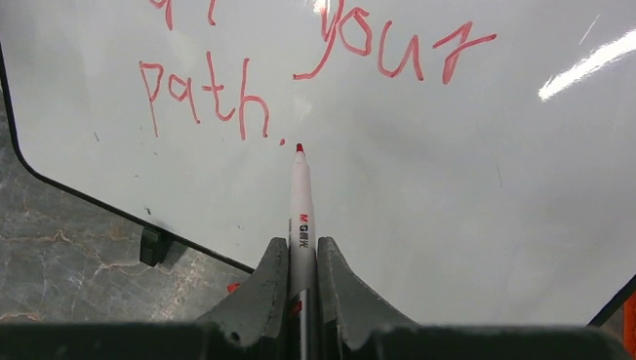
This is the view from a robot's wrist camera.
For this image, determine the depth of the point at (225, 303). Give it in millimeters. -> 87 millimeters
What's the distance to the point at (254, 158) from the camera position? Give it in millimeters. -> 255 millimeters
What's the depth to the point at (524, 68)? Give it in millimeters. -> 188 millimeters
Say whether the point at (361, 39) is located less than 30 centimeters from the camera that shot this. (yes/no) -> yes
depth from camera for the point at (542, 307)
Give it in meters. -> 0.240 meters
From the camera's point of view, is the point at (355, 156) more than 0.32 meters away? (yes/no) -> no
